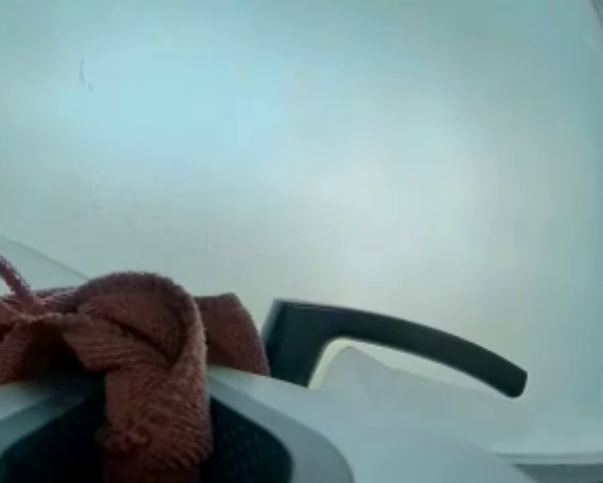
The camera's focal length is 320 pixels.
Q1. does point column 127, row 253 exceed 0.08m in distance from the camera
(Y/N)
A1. Y

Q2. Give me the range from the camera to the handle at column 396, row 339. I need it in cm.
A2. 14.2cm

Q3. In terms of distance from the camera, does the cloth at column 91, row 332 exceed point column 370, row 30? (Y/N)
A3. N

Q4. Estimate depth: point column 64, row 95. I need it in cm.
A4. 14.7cm

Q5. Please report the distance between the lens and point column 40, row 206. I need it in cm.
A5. 13.6cm

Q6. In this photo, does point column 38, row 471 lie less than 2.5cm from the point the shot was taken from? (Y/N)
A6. N

